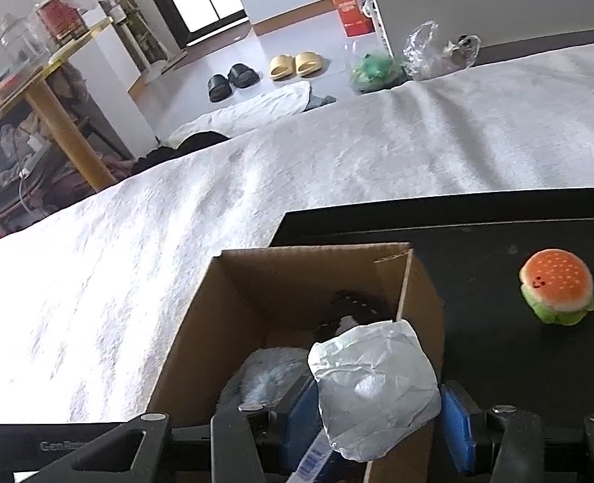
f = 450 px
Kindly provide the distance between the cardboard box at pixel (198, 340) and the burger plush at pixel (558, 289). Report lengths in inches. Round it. 10 inches.
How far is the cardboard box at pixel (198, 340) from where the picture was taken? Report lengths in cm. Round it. 30 centimetres.
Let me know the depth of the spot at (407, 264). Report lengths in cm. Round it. 25 centimetres.
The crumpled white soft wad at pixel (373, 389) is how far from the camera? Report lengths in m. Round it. 0.12 metres.
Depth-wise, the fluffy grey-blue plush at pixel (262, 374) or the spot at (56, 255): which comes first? The fluffy grey-blue plush at pixel (262, 374).
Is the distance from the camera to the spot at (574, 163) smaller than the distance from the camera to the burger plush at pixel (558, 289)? No.
